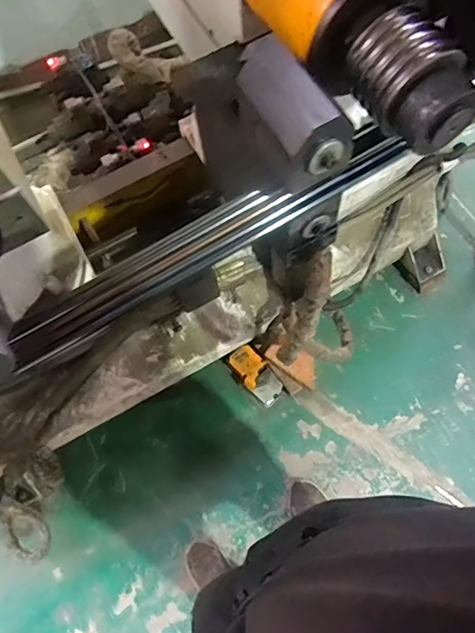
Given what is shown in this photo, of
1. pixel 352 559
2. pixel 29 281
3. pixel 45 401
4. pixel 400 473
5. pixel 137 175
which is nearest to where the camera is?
pixel 352 559

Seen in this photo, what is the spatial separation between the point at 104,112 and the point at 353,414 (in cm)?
109.8

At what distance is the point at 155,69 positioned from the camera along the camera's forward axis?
122.0 cm

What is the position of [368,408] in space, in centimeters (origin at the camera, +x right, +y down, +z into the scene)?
(40.3, 28.3, 152.4)

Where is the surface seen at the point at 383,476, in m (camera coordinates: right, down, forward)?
(0.418, 0.458, 1.426)

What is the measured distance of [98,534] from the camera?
1.390m

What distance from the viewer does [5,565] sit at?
1.397 m

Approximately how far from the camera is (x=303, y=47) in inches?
17.99

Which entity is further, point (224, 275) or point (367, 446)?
point (367, 446)

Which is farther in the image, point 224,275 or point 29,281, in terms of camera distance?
point 224,275

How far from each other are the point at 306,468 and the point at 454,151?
957 millimetres

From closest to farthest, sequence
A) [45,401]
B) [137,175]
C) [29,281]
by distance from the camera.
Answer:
[29,281] → [137,175] → [45,401]

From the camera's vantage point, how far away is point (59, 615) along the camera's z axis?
51.92 inches

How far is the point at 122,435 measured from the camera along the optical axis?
1.499 meters

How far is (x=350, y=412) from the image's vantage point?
4.972ft

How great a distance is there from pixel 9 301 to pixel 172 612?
974 mm

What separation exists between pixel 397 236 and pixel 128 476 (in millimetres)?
1058

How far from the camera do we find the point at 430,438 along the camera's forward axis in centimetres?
145.7

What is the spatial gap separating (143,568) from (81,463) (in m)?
0.341

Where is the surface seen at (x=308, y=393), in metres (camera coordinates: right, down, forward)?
(0.219, 0.239, 1.536)

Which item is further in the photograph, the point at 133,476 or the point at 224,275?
the point at 133,476

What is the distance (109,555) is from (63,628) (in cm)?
20.2

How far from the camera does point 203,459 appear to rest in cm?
149.2
